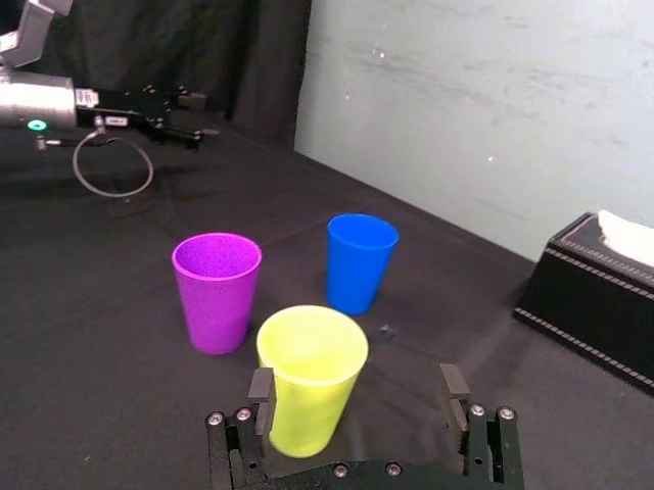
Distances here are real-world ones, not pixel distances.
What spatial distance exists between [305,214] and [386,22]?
1.875 ft

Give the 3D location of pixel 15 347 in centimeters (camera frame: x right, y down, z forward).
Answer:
(-23.6, 7.2, 29.8)

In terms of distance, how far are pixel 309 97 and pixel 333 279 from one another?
858 mm

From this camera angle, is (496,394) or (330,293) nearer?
(496,394)

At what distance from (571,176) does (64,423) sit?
779mm

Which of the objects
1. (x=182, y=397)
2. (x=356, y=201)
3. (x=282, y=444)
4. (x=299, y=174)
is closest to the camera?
(x=282, y=444)

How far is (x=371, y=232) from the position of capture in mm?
394

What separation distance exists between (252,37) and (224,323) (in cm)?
84.0

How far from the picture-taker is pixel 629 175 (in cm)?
64.0

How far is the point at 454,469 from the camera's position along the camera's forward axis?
0.265 metres

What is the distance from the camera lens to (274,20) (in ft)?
2.970

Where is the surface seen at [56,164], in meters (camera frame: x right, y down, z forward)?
(-0.400, -0.127, 0.581)

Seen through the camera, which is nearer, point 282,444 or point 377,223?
point 282,444

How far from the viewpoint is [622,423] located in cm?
32.1

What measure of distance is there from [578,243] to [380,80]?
68.7 cm

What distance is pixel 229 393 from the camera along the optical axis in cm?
29.1

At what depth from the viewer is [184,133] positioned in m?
0.463

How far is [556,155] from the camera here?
0.708 metres

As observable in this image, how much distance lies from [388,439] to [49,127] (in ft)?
1.473

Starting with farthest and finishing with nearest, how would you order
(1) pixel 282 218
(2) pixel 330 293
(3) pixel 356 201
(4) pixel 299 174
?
(4) pixel 299 174 > (3) pixel 356 201 > (1) pixel 282 218 > (2) pixel 330 293

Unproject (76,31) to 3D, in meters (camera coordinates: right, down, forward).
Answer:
(-0.483, -0.418, 0.755)

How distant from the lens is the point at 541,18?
2.193 feet

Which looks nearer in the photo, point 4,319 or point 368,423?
point 368,423
